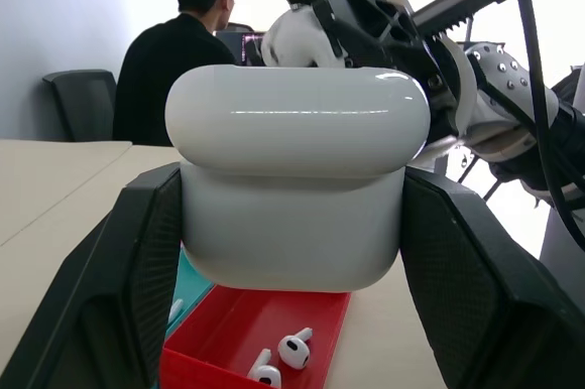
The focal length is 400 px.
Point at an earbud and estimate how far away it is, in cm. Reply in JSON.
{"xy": [293, 347], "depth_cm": 27.1}
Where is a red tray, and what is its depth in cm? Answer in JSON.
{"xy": [189, 364], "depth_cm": 22.5}
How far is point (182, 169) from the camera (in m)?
0.093
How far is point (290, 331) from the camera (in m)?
0.302
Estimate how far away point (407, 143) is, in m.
0.079
